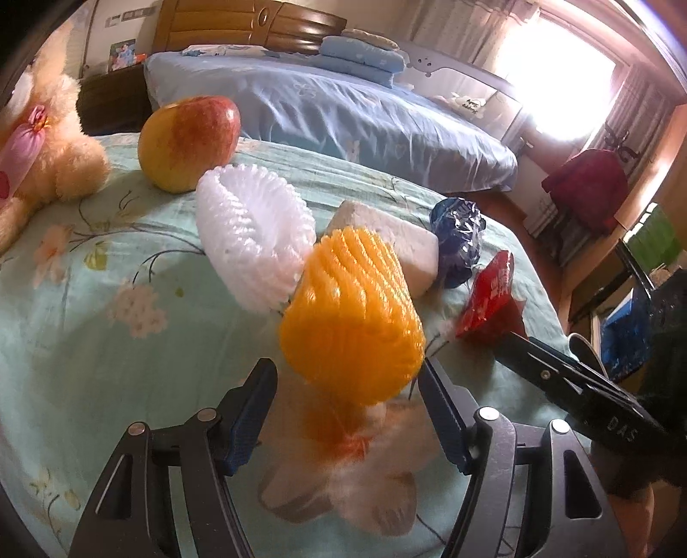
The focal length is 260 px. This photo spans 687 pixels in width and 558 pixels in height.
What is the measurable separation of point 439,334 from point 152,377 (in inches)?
6.93

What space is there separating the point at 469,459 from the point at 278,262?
0.098 meters

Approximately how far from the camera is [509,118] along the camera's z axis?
1.212m

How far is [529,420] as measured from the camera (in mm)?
149

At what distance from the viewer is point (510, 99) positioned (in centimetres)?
113.7

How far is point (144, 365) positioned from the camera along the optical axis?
0.100 metres

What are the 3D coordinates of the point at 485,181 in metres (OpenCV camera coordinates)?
(0.634, -0.524, 1.028)

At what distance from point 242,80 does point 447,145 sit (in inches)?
21.62

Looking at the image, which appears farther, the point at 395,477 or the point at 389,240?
the point at 389,240

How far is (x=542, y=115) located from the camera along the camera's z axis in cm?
147.1

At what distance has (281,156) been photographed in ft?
0.830

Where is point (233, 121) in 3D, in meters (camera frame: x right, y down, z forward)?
(-0.090, -0.137, 0.162)

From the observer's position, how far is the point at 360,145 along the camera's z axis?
414 millimetres

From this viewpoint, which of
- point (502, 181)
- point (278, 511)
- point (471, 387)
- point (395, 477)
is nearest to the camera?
point (278, 511)

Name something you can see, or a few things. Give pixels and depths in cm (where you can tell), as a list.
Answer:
- white foam block (399, 245)
- white foam net (249, 241)
- red wrapper (490, 296): 14.9 cm
- blue wrapper (460, 241): 18.4 cm
- teal floral sheet (107, 344)
- red-yellow apple (189, 142): 14.0 cm

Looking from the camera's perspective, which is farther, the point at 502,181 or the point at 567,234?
the point at 567,234

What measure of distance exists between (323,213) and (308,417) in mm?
159

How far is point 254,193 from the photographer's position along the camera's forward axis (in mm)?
122
